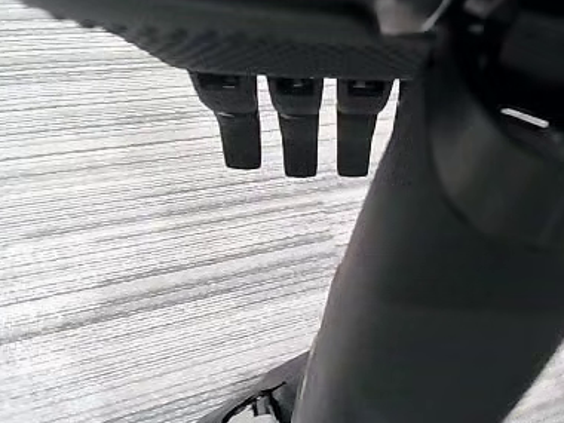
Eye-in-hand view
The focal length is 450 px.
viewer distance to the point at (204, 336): 52.1 cm
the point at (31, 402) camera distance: 48.9 cm
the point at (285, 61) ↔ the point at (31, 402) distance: 53.7 cm
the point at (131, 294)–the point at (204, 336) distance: 9.4 cm
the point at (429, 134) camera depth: 5.5 cm
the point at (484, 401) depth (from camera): 7.3 cm
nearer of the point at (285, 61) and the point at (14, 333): the point at (285, 61)
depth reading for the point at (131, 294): 53.1 cm
